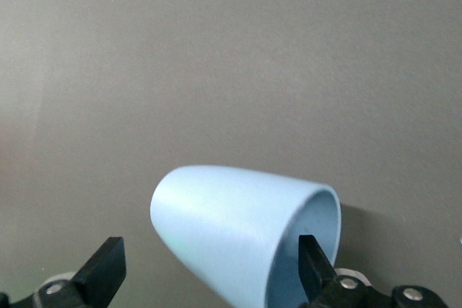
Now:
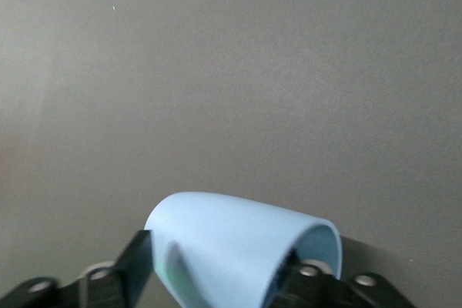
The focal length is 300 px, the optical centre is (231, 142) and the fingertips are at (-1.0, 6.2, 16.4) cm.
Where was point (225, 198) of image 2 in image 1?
[228, 169]
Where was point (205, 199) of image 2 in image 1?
[210, 171]
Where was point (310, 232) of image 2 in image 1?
[312, 199]
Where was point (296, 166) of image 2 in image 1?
[294, 139]
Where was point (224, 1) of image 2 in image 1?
out of view
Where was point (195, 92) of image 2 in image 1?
[195, 75]
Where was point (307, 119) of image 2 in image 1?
[303, 95]
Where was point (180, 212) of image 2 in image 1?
[186, 182]
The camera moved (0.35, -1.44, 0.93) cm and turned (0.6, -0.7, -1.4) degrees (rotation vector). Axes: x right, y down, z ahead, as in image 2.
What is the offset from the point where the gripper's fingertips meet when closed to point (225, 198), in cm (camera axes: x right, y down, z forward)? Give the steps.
In image 1: (228, 169)
Lens distortion: small
Without the rotation = (228, 169) rotated by (-0.6, 0.7, 1.4) degrees = (231, 172)
Disparity in y = 172 - 198 = -26 px
Pixels from centre = 172 - 142 = 30 px
Depth = (focal length * move down - pixels from centre * move ahead) / disparity = (300 * (-1.44) - 30 * 0.93) / (-26) = (-432 - 27.9) / (-26) = -459.9 / (-26) = 17.7 cm
Right of the camera = (x - centre x) * depth / focal length = (225 - 231) * 17.7 / 300 = -0.4 cm
Down from the camera = (y - centre y) * depth / focal length = (198 - 142) * 17.7 / 300 = 3.3 cm
Offset = (right, down, depth) - fingertips = (-0.4, 3.3, 17.7) - (-1.0, 6.2, 16.4) = (0.6, -2.9, 1.3) cm
If I closed now, would that point be between the fingertips? no
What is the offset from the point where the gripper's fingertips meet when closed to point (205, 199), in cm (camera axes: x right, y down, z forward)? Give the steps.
In image 1: (210, 171)
Lens distortion: small
Without the rotation = (210, 171) rotated by (-0.6, 0.7, 1.4) degrees = (213, 174)
Disparity in y = 174 - 199 = -25 px
Pixels from centre = 174 - 142 = 32 px
Depth = (focal length * move down - pixels from centre * move ahead) / disparity = (300 * (-1.44) - 32 * 0.93) / (-25) = (-432 - 29.76) / (-25) = -461.76 / (-25) = 18.5 cm
Right of the camera = (x - centre x) * depth / focal length = (205 - 231) * 18.5 / 300 = -1.6 cm
Down from the camera = (y - centre y) * depth / focal length = (199 - 142) * 18.5 / 300 = 3.5 cm
Offset = (right, down, depth) - fingertips = (-1.6, 3.5, 18.5) - (-1.0, 6.2, 16.4) = (-0.6, -2.7, 2.1) cm
If I closed now, would that point be between the fingertips? no
